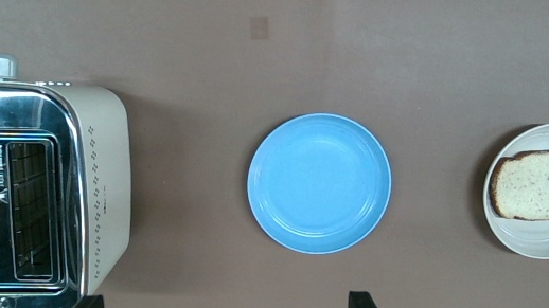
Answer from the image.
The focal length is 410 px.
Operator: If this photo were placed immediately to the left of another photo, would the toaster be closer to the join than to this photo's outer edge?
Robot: no
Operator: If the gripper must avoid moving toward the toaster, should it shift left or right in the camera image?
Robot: right
